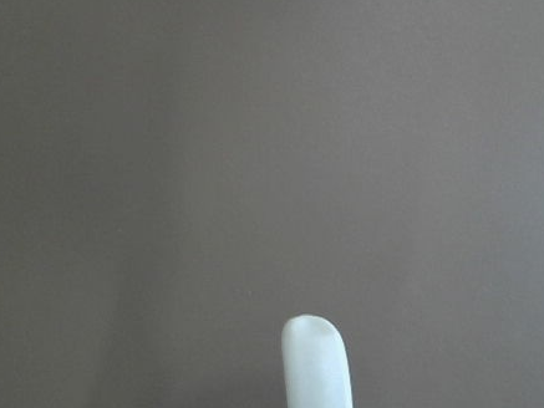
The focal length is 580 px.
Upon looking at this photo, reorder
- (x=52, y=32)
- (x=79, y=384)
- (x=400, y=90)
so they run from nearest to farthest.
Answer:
(x=79, y=384) → (x=52, y=32) → (x=400, y=90)

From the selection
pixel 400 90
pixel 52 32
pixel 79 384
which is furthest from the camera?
pixel 400 90

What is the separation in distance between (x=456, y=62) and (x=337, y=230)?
0.122 m

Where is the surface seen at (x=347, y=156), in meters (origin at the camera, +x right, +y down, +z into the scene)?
(0.040, -0.025, 0.301)

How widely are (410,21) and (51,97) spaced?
19.5 centimetres

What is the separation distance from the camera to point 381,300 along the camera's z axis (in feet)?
0.963

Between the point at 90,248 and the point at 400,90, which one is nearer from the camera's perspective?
the point at 90,248

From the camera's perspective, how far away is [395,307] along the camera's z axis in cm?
29.5

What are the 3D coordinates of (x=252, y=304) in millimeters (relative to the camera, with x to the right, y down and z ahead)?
(-9, 48, 278)

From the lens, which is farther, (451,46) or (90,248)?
(451,46)

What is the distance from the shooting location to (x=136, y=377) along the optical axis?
26.1 centimetres

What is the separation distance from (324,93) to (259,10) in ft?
0.181

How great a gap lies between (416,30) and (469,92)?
0.046 meters

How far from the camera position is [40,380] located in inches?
9.89

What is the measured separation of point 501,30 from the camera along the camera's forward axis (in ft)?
1.104

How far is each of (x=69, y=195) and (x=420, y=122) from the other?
18.4 cm

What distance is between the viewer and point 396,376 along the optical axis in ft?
0.949

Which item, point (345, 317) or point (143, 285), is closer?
point (143, 285)

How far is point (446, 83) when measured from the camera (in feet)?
1.056

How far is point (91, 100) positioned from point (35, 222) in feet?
0.204

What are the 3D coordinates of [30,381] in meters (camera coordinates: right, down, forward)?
(-0.103, 0.076, 0.250)

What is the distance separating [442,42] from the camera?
325mm

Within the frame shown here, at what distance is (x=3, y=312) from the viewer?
25.2 centimetres
